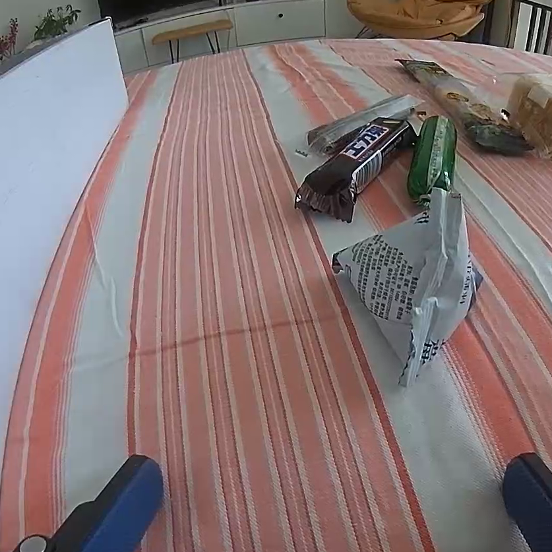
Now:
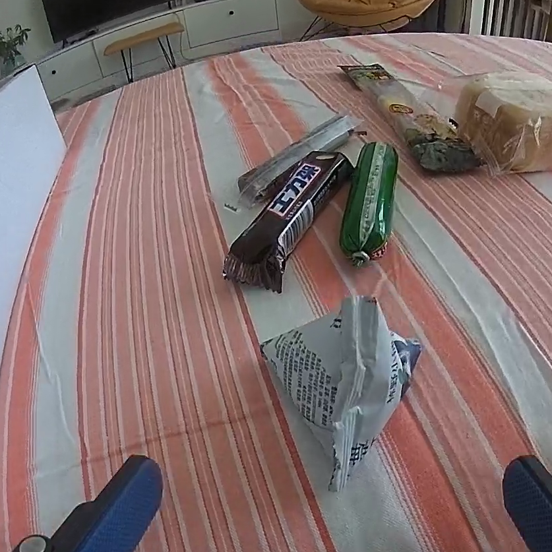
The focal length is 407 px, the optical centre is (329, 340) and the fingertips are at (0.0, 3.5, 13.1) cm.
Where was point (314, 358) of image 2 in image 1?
[395, 252]
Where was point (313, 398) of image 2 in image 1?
[390, 292]
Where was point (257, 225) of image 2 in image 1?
[330, 164]
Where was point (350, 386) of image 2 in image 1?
[432, 273]
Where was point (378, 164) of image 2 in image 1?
[442, 130]
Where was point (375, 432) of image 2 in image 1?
[445, 335]
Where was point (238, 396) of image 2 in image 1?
[305, 303]
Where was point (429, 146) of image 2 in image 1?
[483, 128]
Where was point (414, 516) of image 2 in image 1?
[479, 423]
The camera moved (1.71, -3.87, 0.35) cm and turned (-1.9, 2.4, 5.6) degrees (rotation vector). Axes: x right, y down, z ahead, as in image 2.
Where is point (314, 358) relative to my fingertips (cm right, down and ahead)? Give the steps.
In image 1: (395, 252)
Lens distortion: small
Without the rotation = (395, 252) rotated by (1.9, -2.4, -5.6) degrees = (369, 233)
Disparity in y = 233 - 358 = -125 px
Pixels from centre = 233 - 340 = -107 px
Depth = (focal length · move down - pixels from centre · move ahead) / disparity = (407 · (-3.87) - (-107) · 0.35) / (-125) = (-1575.09 - (-37.45)) / (-125) = -1537.64 / (-125) = 12.3 cm
Right of the camera = (x - centre x) · depth / focal length = (314 - 329) · 12.3 / 407 = -0.5 cm
Down from the camera = (y - centre y) · depth / focal length = (358 - 340) · 12.3 / 407 = 0.5 cm
Offset = (right, down, depth) - fingertips = (-0.5, 0.5, 12.3) - (0.0, 3.5, 13.1) = (-0.5, -3.0, -0.8) cm
Between the fingers? no
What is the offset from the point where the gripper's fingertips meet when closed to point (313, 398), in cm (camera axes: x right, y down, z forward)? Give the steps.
In image 1: (390, 292)
Lens distortion: small
Without the rotation = (390, 292) rotated by (1.9, -2.4, -5.6) degrees = (367, 274)
Disparity in y = 274 - 398 = -124 px
Pixels from centre = 274 - 340 = -66 px
Depth = (focal length · move down - pixels from centre · move ahead) / disparity = (407 · (-3.87) - (-66) · 0.35) / (-124) = (-1575.09 - (-23.1)) / (-124) = -1551.99 / (-124) = 12.5 cm
Right of the camera = (x - centre x) · depth / focal length = (313 - 329) · 12.5 / 407 = -0.5 cm
Down from the camera = (y - centre y) · depth / focal length = (398 - 340) · 12.5 / 407 = 1.8 cm
Offset = (right, down, depth) - fingertips = (-0.5, 1.8, 12.5) - (0.0, 3.5, 13.1) = (-0.5, -1.7, -0.6) cm
Between the fingers? maybe
